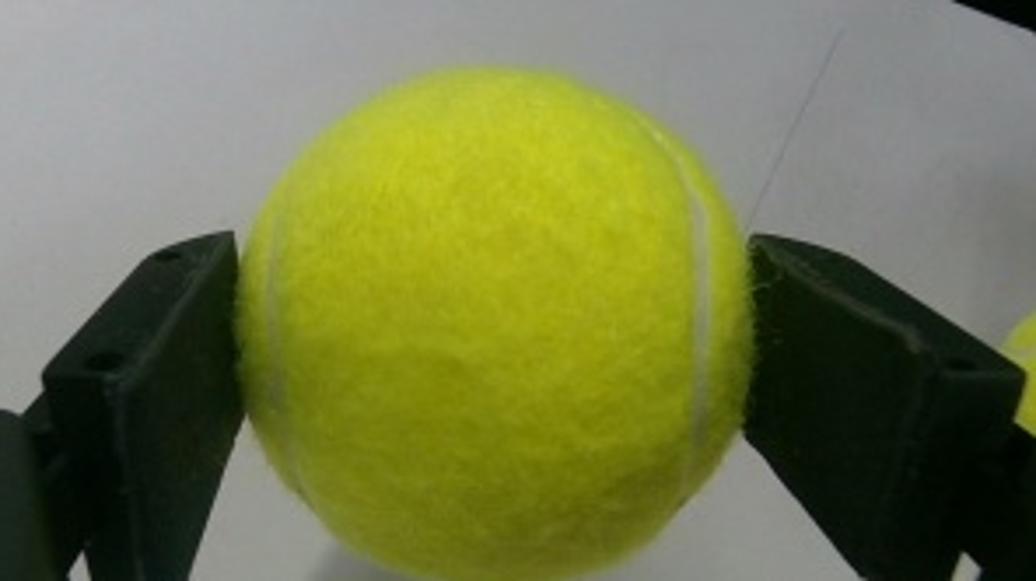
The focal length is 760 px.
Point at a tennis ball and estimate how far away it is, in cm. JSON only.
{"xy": [495, 320], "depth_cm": 7.9}
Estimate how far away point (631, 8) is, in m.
0.297
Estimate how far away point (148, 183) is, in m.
0.211
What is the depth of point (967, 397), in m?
0.071
